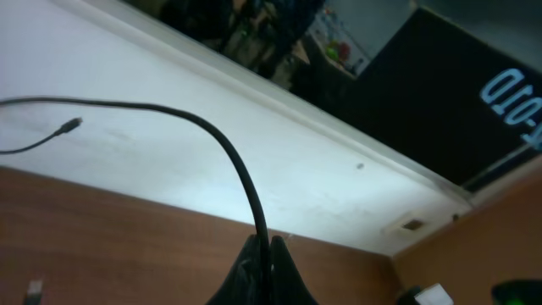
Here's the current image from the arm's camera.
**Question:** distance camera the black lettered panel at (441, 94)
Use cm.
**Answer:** 68.1 cm

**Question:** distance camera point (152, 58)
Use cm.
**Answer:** 43.2 cm

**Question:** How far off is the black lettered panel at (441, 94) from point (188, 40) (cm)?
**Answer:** 60.7 cm

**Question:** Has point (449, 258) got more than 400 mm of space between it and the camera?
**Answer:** yes

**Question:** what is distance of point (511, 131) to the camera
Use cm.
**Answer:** 78.8 cm

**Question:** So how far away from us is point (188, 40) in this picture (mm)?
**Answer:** 464 mm

